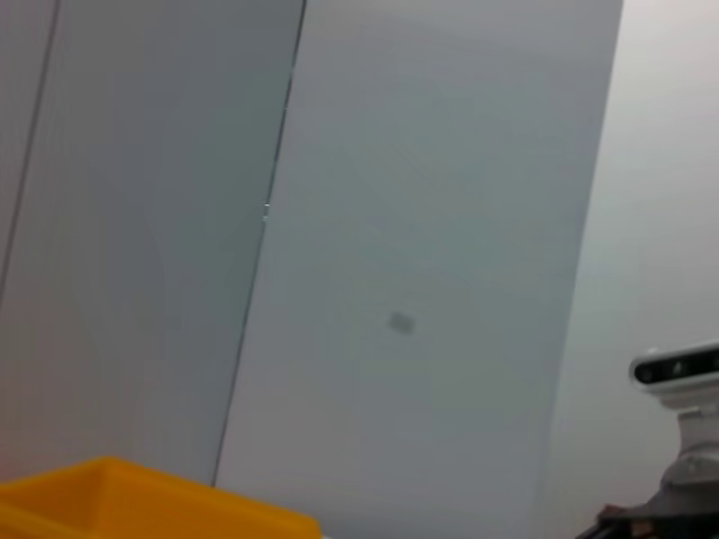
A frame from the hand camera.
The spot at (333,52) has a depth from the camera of 90.2 centimeters.
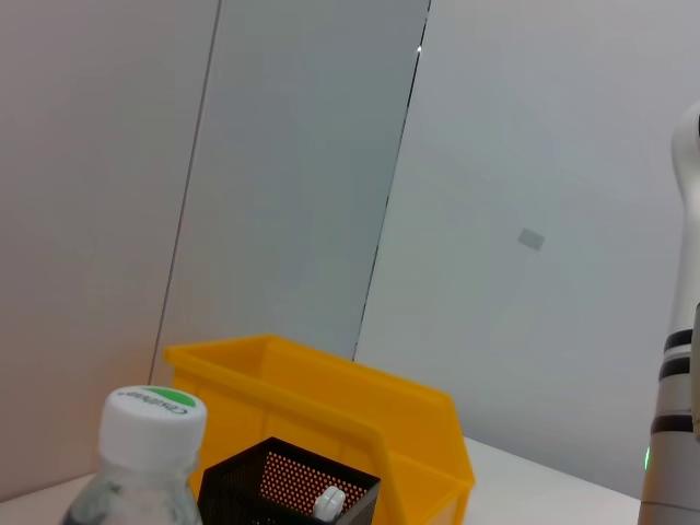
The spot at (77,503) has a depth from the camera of 21.5 centimeters.
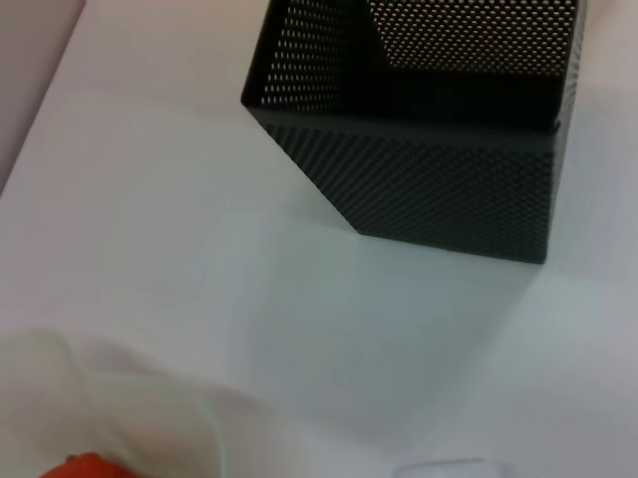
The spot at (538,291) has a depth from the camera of 21.2 centimeters.
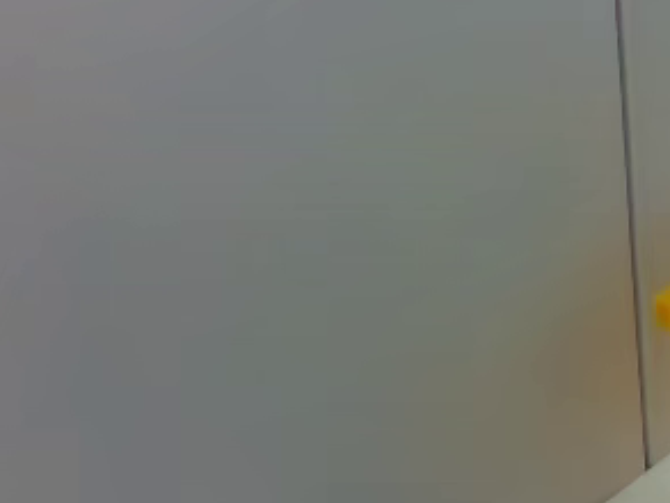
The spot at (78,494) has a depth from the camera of 37.9 centimeters.
